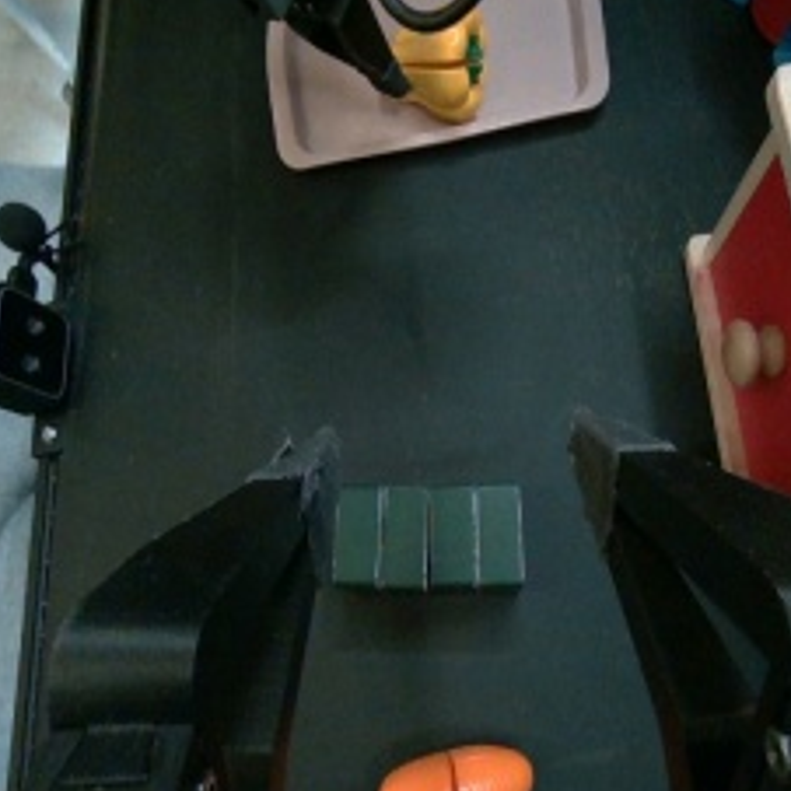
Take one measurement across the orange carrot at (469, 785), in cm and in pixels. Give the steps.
True span ≈ 6.6 cm
Edges: (379, 785), (533, 785)
Span in the image = 533 − 379 = 154 px
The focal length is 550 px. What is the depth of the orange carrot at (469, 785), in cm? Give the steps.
Depth = focal length × true span / span in the image = 550 × 6.6 / 154 = 23.6 cm
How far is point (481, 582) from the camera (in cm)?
24.6
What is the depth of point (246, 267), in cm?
34.3
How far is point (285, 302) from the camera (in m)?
0.333
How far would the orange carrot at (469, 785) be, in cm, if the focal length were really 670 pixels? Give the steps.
Depth = focal length × true span / span in the image = 670 × 6.6 / 154 = 28.7 cm
